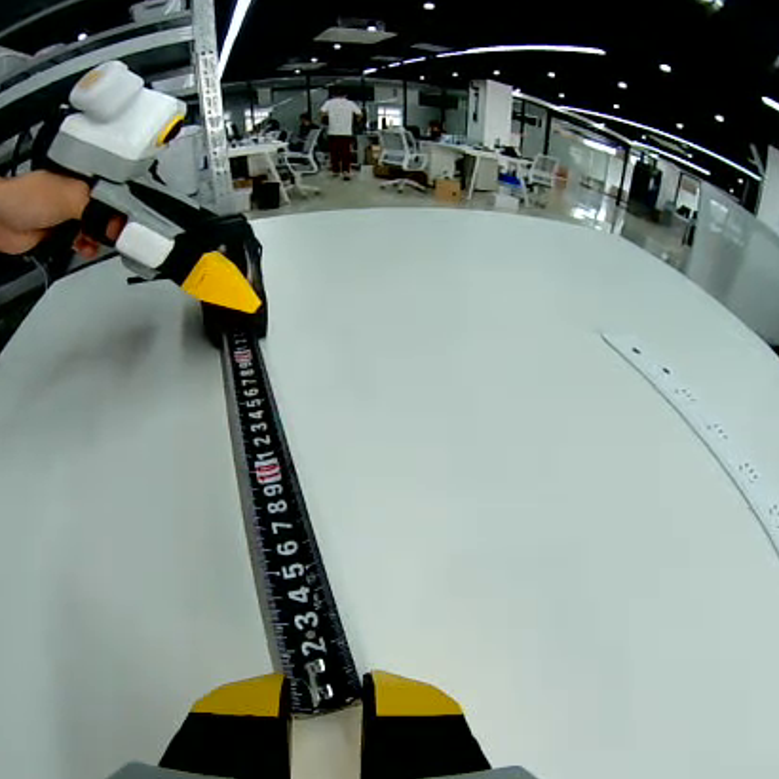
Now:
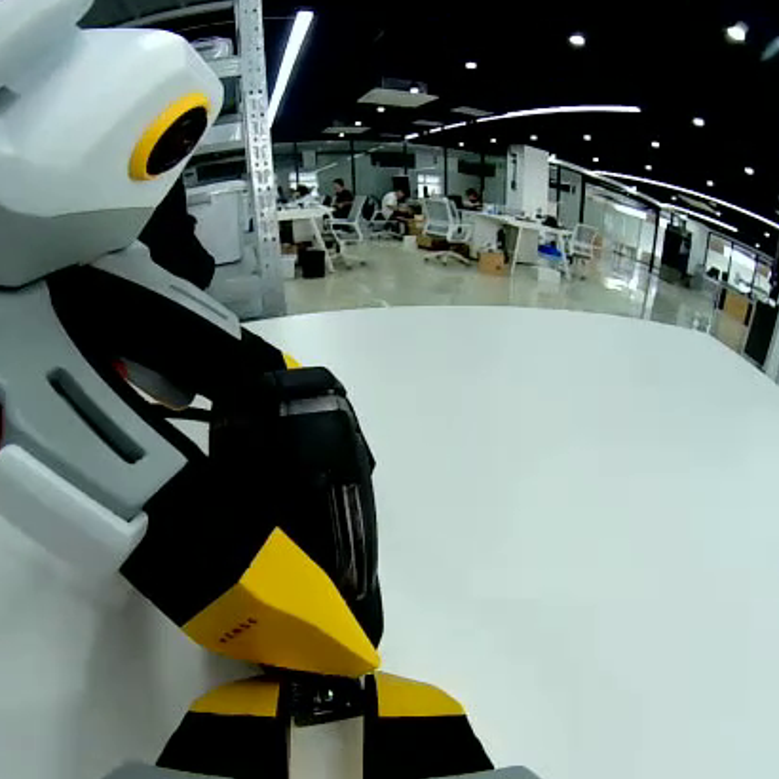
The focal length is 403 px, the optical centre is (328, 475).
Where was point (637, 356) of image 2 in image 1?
[517, 238]
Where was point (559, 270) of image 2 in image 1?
[518, 198]
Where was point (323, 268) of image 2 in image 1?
[278, 199]
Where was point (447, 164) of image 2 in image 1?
[407, 97]
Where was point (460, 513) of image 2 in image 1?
[329, 296]
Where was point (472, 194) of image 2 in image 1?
[434, 126]
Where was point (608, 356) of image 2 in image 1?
[486, 236]
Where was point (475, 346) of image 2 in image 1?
[371, 230]
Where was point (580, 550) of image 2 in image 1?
[403, 309]
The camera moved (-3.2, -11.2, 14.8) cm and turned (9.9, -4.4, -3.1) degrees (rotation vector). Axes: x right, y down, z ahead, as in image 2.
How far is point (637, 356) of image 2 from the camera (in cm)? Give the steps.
Match in image 1: (517, 238)
Lens distortion: too large to triangulate
Depth by eye ≈ 36.4 cm
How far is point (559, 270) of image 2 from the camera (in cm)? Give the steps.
Match in image 1: (518, 198)
Lens distortion: too large to triangulate
Depth by eye ≈ 366.5 cm
